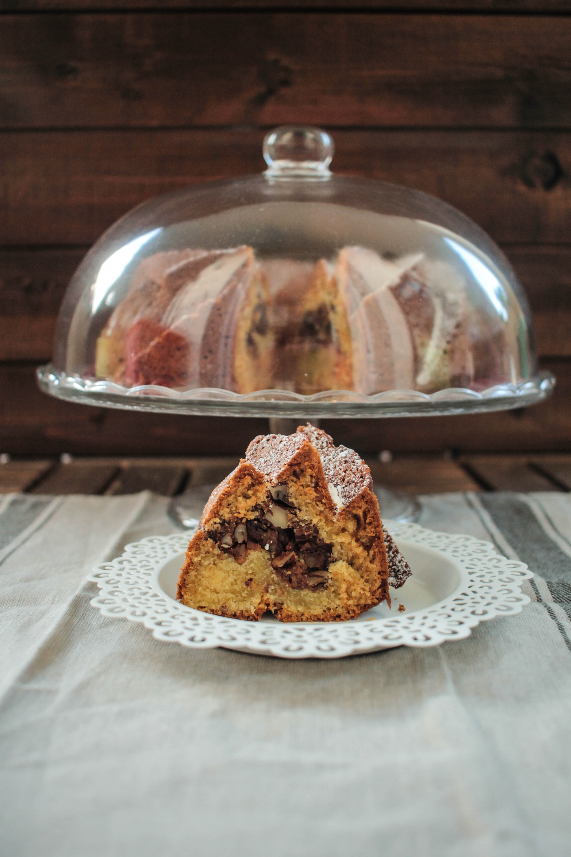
Can you estimate how long the cake stand pedestal is? A rough figure will do. Tell me briefly.
Maybe 28 cm.

Does a 20 cm opening suffice to grasp the cake slice wedge across its width?
Yes

Camera-to-cake slice wedge range? A rough figure will do. Tell me briefly.
The camera is 53 cm from the cake slice wedge.

